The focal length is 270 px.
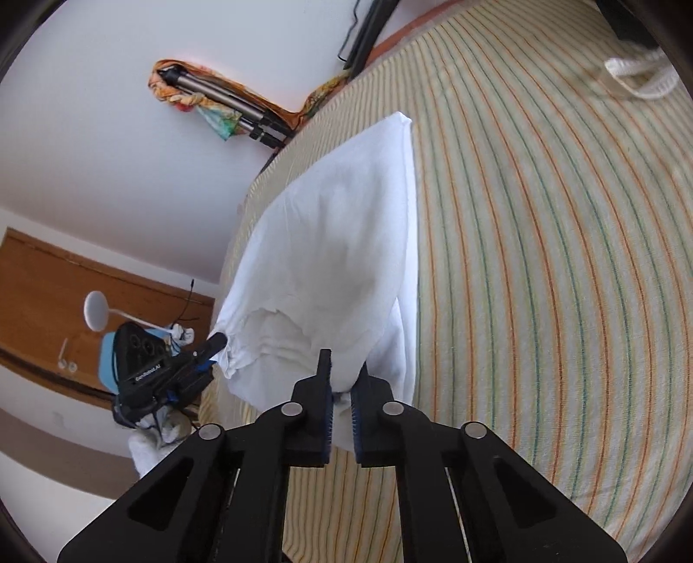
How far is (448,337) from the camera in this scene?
0.422 feet

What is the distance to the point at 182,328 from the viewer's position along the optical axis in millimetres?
698

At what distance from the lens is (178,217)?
804 millimetres

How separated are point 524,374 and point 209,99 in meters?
0.552

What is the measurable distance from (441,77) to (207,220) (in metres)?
0.879

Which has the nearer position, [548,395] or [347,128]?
[548,395]

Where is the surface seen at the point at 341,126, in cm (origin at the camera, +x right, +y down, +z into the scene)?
(0.3, -19.3, 27.5)

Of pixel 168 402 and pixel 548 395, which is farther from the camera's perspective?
pixel 168 402

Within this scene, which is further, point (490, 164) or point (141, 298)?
point (141, 298)

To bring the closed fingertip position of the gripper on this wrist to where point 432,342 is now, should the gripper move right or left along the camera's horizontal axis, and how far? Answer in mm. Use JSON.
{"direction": "right", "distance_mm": 50}

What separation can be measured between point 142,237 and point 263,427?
4.004 ft

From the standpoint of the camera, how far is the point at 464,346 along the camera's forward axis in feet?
0.397

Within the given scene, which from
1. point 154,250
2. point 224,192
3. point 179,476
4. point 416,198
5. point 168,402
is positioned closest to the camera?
point 179,476

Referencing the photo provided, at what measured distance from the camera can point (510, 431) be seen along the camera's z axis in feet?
0.291

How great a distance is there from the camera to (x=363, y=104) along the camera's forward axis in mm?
250

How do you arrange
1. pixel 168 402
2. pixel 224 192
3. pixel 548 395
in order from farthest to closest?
pixel 224 192, pixel 168 402, pixel 548 395

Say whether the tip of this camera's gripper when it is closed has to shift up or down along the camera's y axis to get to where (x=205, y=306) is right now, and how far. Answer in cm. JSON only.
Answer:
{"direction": "down", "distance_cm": 8.3}

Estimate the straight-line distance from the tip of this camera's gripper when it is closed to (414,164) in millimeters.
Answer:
144

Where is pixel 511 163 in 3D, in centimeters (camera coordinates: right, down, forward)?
(9.8, -7.0, 11.4)

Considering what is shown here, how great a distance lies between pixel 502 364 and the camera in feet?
0.337

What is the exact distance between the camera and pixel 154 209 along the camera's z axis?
74.4 cm

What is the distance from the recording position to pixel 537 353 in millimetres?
91

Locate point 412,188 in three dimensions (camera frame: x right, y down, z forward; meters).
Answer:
(0.047, -0.064, 0.158)

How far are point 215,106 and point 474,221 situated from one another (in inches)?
18.43

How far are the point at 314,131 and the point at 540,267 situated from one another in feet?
1.170

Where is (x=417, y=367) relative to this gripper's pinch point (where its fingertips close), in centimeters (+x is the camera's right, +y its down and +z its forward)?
(4.3, 0.9, 1.0)

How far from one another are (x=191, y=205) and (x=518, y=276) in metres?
0.905
